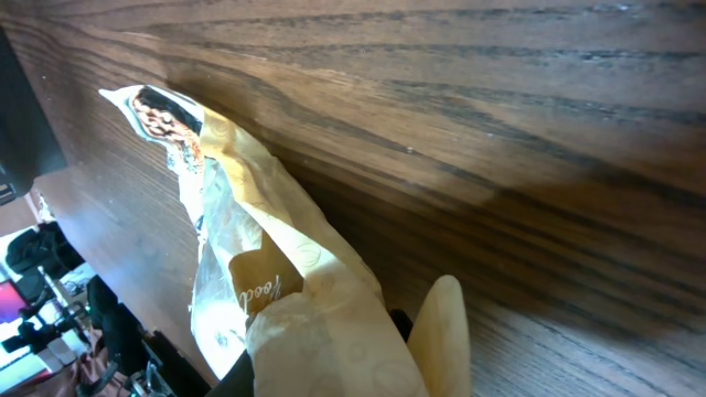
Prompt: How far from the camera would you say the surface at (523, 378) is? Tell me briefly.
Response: About 92 millimetres.

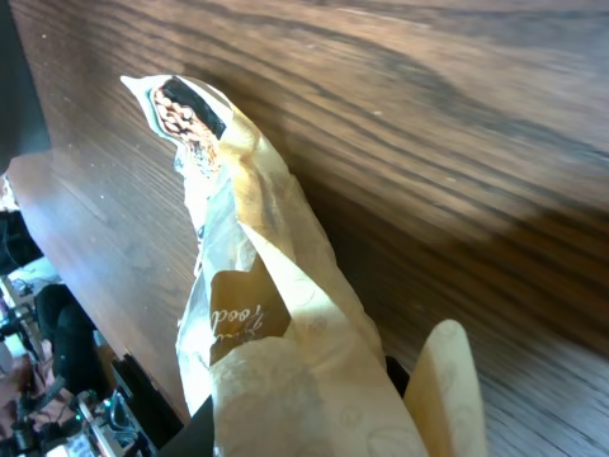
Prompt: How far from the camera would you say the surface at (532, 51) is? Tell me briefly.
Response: About 68 millimetres.

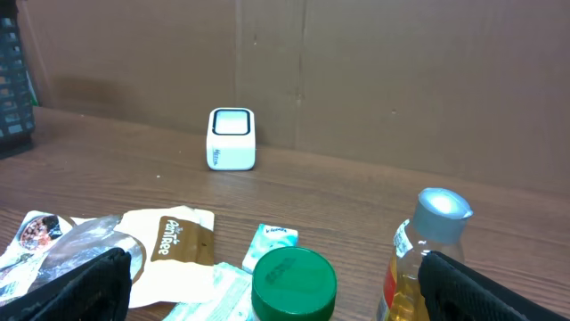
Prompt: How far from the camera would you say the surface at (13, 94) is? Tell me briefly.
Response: About 528 millimetres.

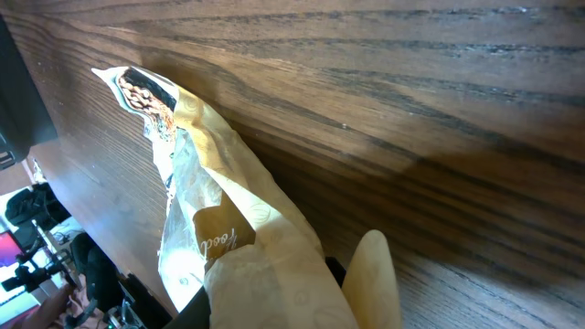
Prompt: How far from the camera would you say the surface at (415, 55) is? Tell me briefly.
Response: About 65 millimetres.

